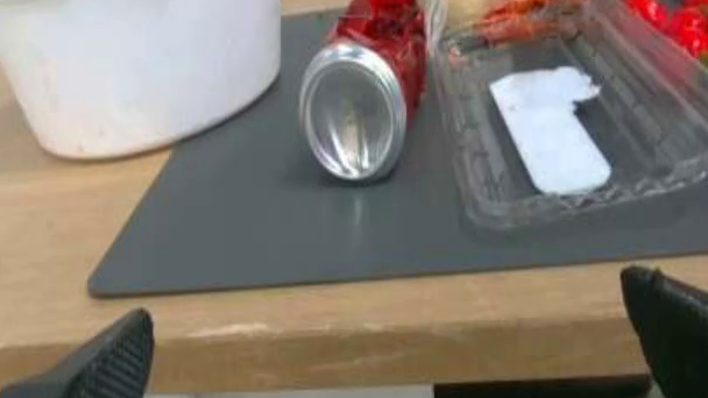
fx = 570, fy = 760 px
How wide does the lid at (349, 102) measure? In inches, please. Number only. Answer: 2.1
